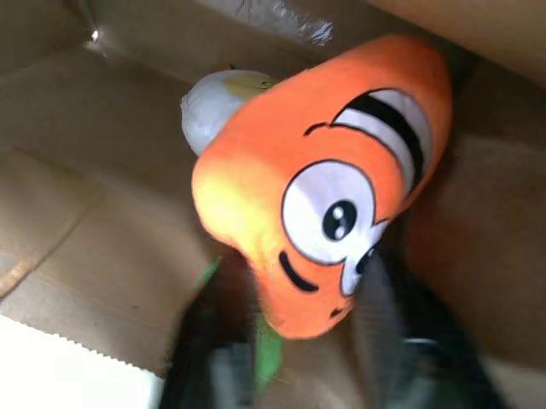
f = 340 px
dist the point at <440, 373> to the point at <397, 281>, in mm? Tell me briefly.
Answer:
Looks like 19 mm.
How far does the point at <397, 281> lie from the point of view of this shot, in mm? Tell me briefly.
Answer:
75 mm or so.
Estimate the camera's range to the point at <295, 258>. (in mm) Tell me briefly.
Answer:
About 80 mm.
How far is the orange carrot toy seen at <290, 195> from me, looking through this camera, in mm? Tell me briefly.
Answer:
Approximately 78 mm.
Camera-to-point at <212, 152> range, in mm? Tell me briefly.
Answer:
Looks like 87 mm.
